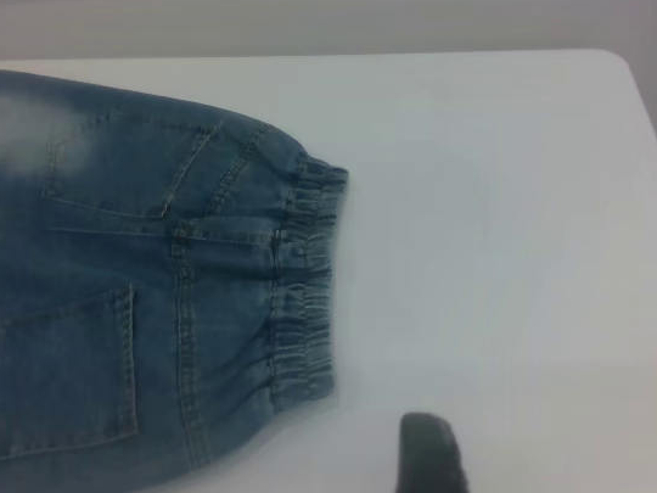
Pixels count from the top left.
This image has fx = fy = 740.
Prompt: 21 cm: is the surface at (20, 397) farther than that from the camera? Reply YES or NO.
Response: YES

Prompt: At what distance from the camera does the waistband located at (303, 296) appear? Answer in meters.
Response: Roughly 0.522 m from the viewpoint.

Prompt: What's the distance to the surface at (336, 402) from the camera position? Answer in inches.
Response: The camera is 18.7 in from the surface at (336, 402).

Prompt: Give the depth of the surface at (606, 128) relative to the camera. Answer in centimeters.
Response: The surface at (606, 128) sits about 63.7 cm away.

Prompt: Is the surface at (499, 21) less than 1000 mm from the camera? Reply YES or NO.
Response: YES

